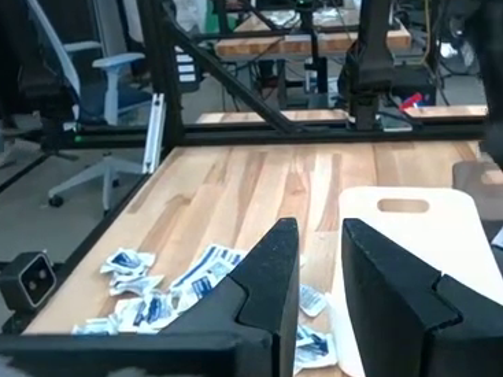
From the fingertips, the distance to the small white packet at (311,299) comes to three hundred fifty-eight millimetres.
